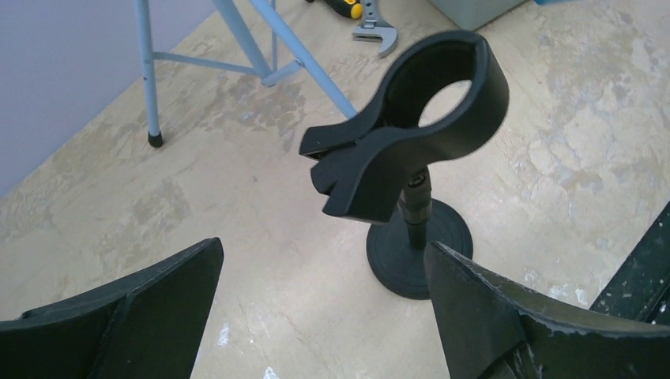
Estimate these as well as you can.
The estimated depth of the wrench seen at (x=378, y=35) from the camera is 19 inches.
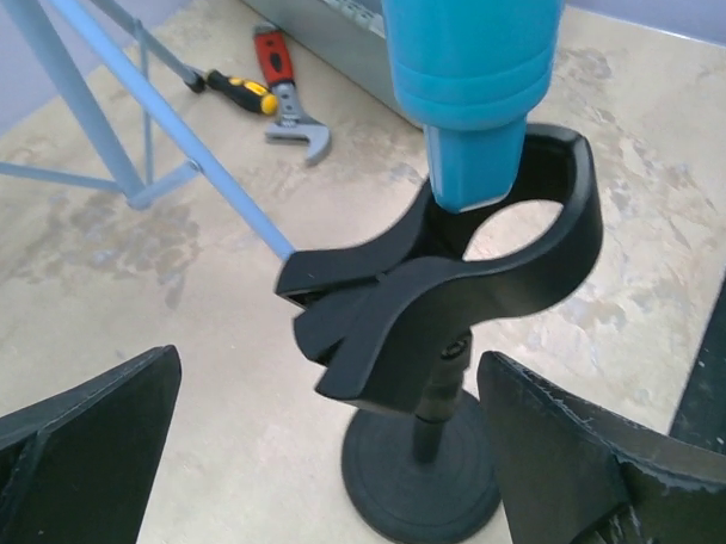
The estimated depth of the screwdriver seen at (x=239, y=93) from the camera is 21 inches.
